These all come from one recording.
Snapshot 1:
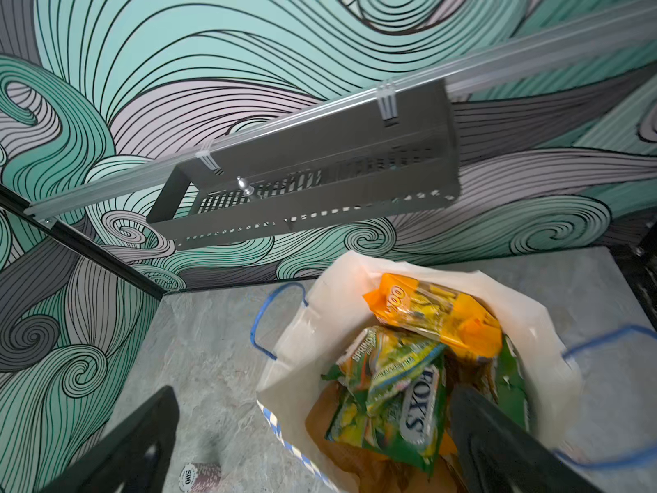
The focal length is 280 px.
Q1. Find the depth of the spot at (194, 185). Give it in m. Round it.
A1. Approx. 0.47 meters.

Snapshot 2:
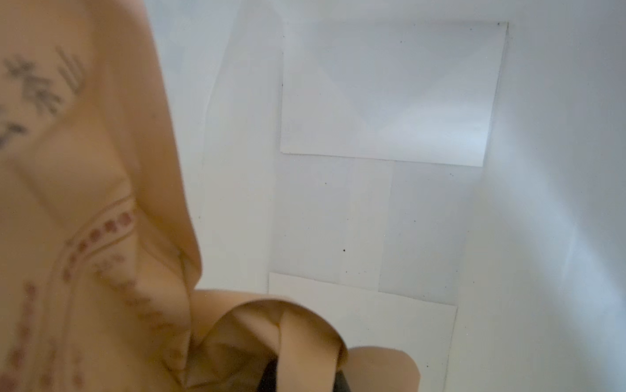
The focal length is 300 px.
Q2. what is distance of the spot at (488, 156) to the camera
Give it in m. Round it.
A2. Approx. 0.21 meters.

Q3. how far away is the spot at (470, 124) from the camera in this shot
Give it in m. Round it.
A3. Approx. 0.21 meters.

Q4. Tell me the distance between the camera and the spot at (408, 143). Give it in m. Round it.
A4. Approx. 0.22 meters.

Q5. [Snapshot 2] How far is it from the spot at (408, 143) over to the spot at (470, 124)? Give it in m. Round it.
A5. Approx. 0.04 meters.

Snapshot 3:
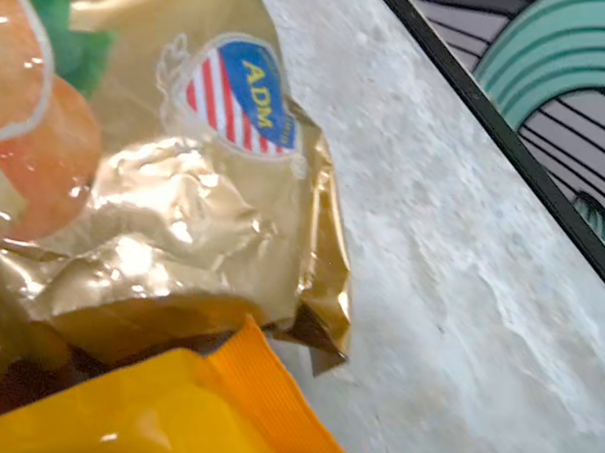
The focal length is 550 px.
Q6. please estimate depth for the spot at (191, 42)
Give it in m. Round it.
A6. Approx. 0.12 meters.

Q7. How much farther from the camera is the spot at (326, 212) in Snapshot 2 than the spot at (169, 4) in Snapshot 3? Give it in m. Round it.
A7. 0.12 meters.

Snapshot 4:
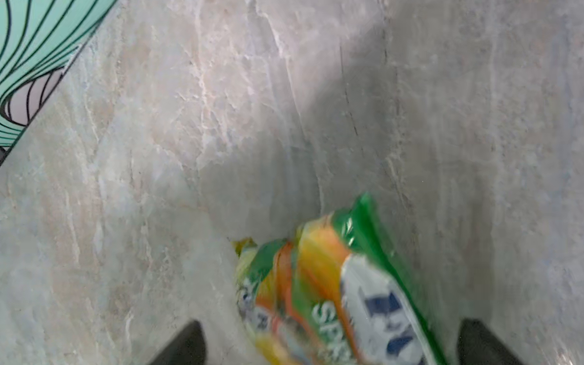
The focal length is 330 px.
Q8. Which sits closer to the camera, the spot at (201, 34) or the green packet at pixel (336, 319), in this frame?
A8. The green packet at pixel (336, 319).

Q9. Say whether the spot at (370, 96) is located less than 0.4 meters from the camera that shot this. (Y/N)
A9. Y.

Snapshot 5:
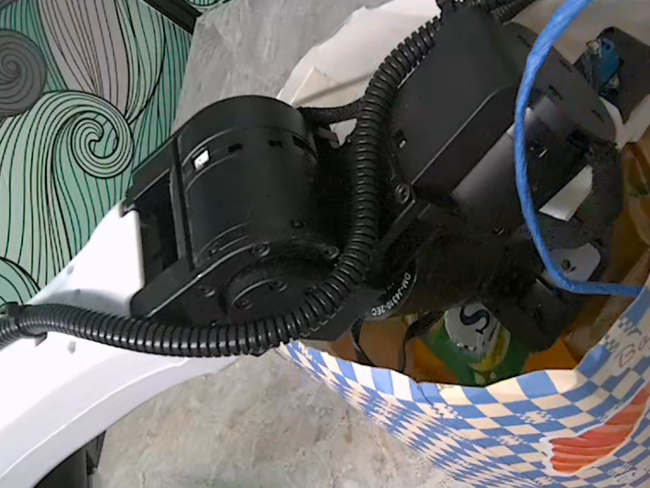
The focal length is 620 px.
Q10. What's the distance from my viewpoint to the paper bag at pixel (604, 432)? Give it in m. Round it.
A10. Approx. 0.25 meters.

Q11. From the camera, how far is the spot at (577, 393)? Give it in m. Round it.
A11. Approx. 0.23 meters.

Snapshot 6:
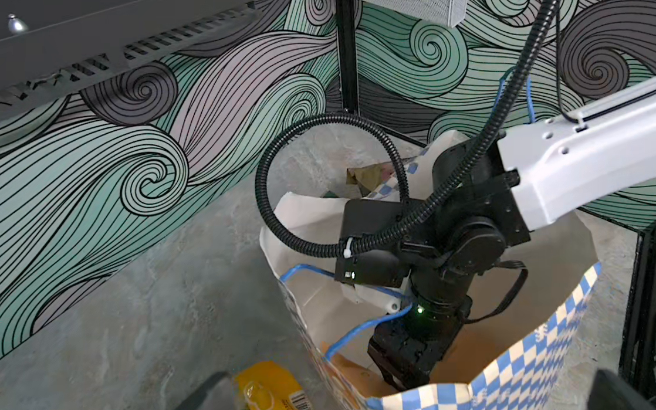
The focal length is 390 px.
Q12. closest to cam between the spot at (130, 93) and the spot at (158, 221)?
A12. The spot at (130, 93).

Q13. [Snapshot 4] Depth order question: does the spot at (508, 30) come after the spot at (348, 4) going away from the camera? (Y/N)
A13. N.

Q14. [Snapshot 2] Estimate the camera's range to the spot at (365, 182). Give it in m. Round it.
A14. Approx. 0.23 meters.

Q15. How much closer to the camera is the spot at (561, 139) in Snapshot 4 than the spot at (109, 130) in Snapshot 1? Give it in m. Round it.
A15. 0.32 meters.

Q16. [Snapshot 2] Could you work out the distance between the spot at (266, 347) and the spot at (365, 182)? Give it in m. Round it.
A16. Approx. 0.17 meters.

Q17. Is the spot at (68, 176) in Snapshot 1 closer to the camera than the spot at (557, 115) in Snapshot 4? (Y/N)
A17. N.

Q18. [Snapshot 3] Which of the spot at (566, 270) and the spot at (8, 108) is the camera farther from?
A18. The spot at (566, 270).

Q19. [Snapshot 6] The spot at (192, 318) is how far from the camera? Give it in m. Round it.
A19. Approx. 0.64 meters.

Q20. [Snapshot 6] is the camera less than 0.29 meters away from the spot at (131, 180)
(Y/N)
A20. N.

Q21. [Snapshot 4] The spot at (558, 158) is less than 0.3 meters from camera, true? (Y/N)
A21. Y.

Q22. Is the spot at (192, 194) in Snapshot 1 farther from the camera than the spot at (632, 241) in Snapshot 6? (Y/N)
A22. N.

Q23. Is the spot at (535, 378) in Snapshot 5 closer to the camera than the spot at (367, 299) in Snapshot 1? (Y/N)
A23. Y.

